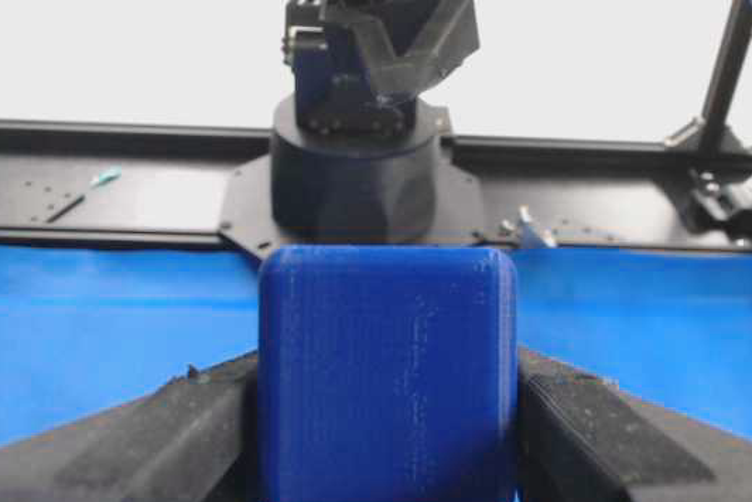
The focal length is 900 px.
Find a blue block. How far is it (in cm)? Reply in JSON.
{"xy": [388, 389], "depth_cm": 13.5}
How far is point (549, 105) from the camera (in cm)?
91.7
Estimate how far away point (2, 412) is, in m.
0.544
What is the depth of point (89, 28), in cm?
93.3
